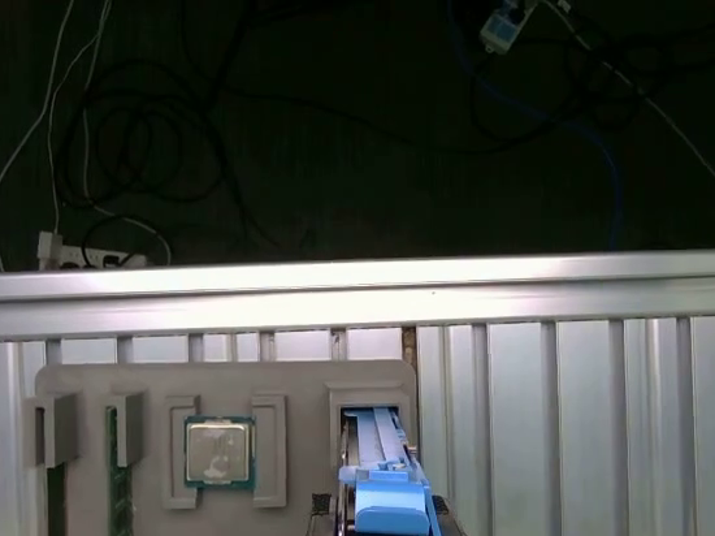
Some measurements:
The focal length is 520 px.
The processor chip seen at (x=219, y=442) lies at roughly 267 mm from the camera.
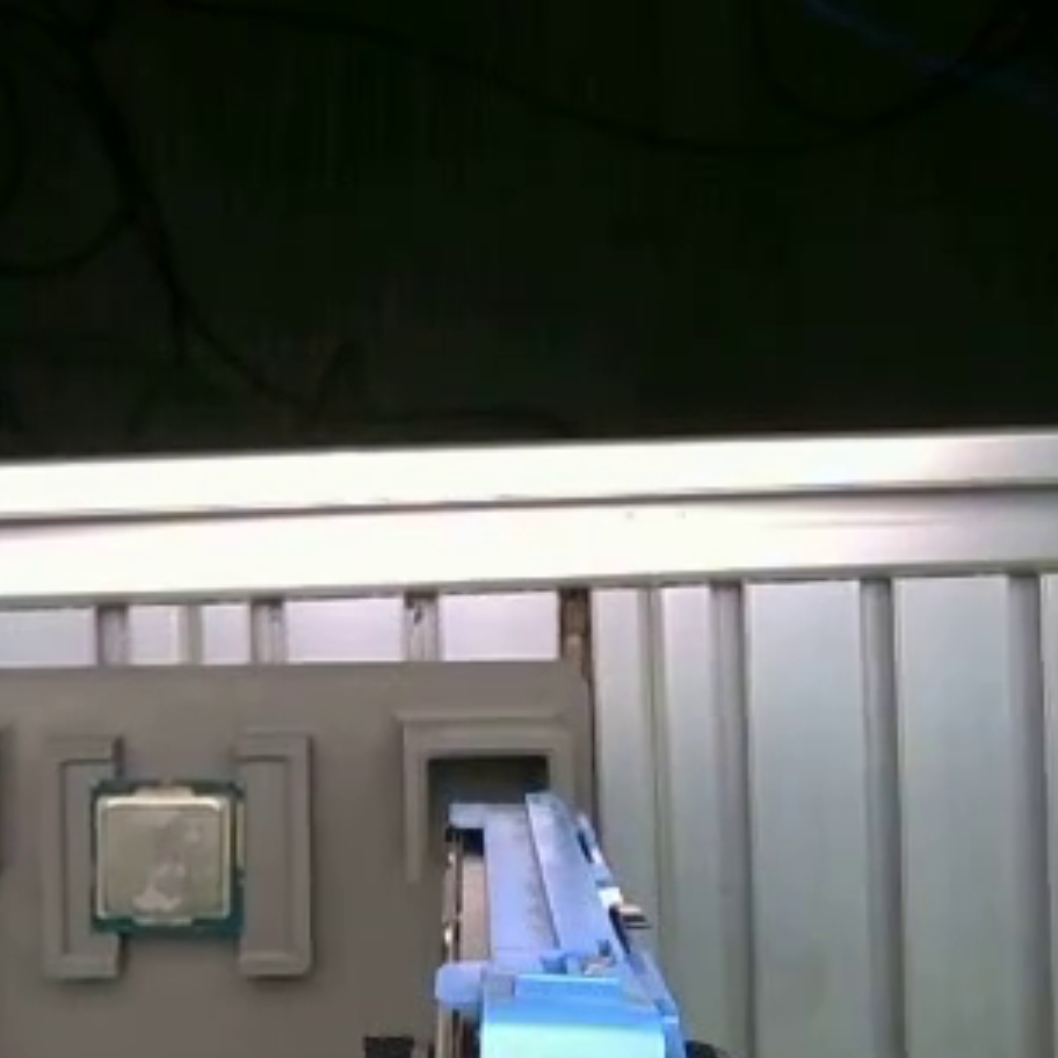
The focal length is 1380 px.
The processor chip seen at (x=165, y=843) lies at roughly 333 mm from the camera.
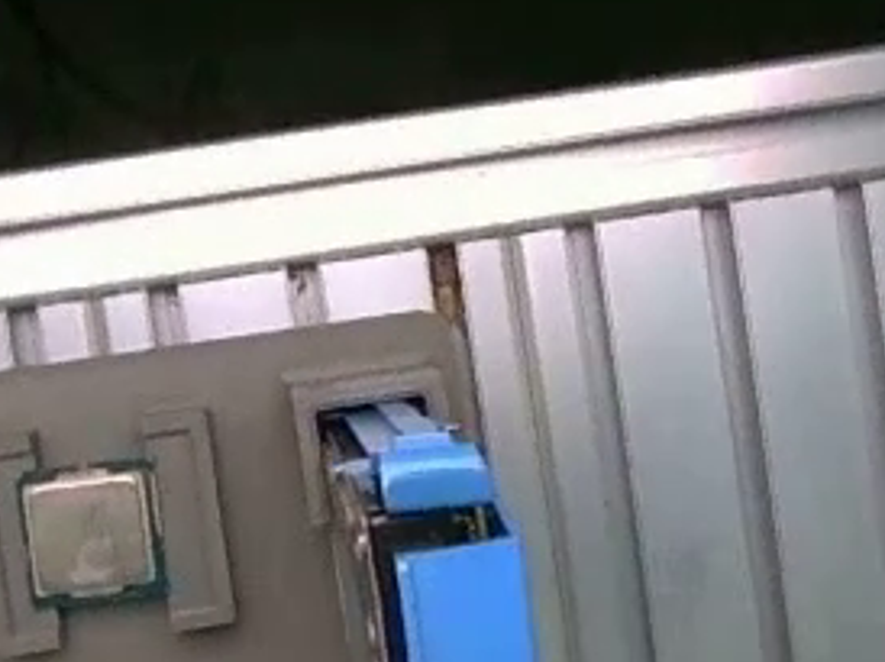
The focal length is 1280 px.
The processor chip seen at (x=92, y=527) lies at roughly 339 mm from the camera.
